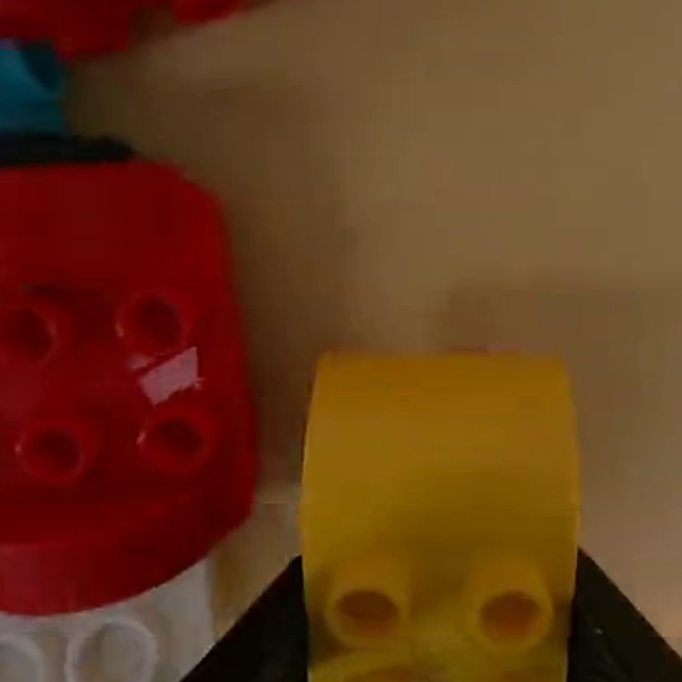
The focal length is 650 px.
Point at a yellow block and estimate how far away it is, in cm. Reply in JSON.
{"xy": [439, 514], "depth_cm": 7.4}
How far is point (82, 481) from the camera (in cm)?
8.3
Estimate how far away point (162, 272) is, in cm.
7.8
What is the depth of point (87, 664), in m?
0.11
